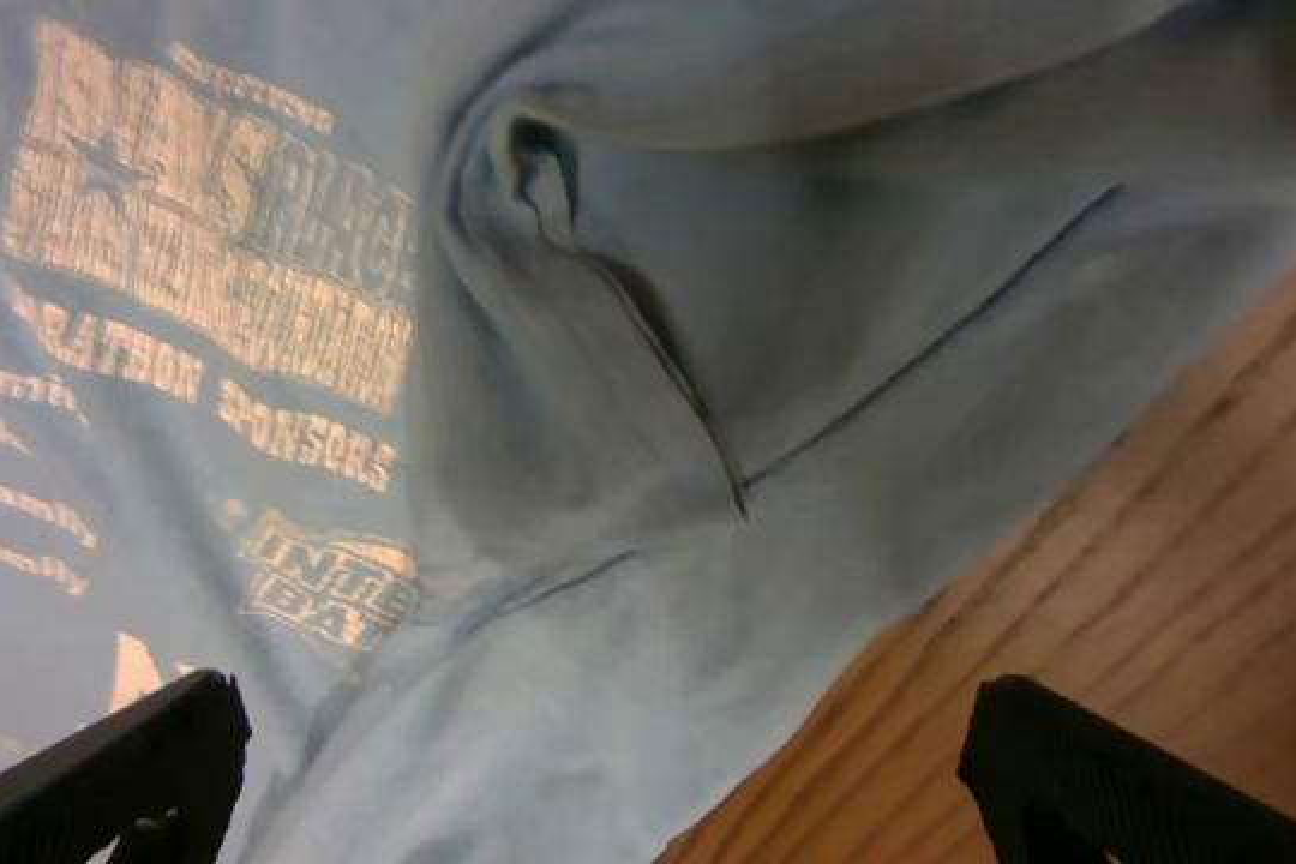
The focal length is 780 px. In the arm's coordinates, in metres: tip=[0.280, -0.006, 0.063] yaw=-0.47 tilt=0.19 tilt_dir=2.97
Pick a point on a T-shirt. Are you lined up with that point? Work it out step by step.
T-shirt: pixel (476, 358)
Going straight down, the gripper lands at: (669, 440)
Gap right in the picture ≈ -0.040 m
Gap up in the picture ≈ 0.015 m
Picture right, in the arm's axes = (cos(yaw), sin(yaw)) = (cos(-0.47), sin(-0.47)) = (0.892, -0.453)
Picture up, in the arm's axes = (-sin(yaw), cos(yaw)) = (0.453, 0.892)
Move = gap right * picture right + gap up * picture up = -0.040 * (0.892, -0.453) + 0.015 * (0.453, 0.892) = (-0.029, 0.032) m
Target = tip + move = (0.280, -0.006) + (-0.029, 0.032) = (0.251, 0.026) m
Distance to move = sqrt((-0.029)^2 + 0.032^2) = 0.043 m
Lined up (within 0.02 m)? 0.043 >= 0.02, so no
